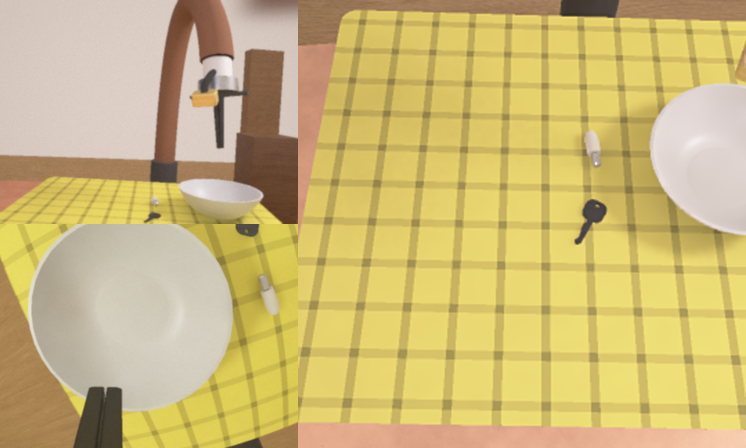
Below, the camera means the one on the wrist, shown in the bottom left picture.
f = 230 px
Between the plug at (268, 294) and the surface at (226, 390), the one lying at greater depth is the surface at (226, 390).
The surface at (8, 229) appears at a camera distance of 18.9 centimetres.
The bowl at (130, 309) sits 20.8 centimetres from the camera.
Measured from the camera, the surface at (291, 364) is 22.2 centimetres away.
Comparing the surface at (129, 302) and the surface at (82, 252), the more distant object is the surface at (129, 302).
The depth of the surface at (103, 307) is 20.9 centimetres.
